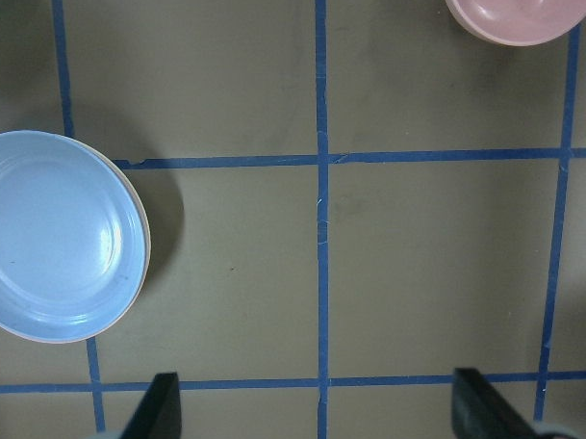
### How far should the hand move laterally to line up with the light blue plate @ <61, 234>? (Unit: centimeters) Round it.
left: 23 centimeters

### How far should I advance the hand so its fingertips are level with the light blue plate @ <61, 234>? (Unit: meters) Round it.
about 0.29 meters

